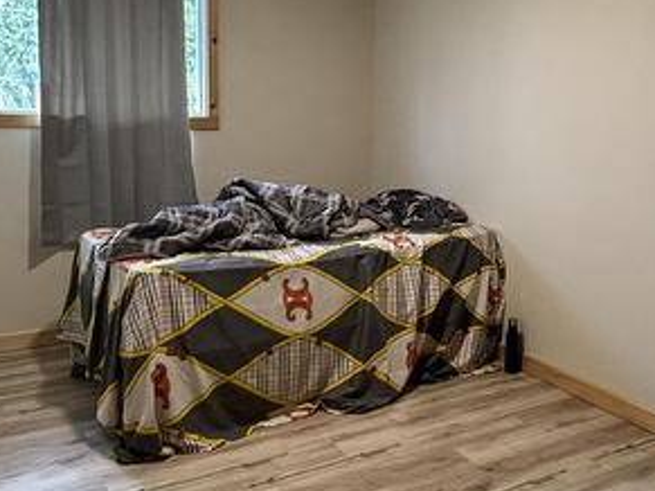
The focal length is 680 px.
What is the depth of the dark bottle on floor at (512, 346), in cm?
319.9
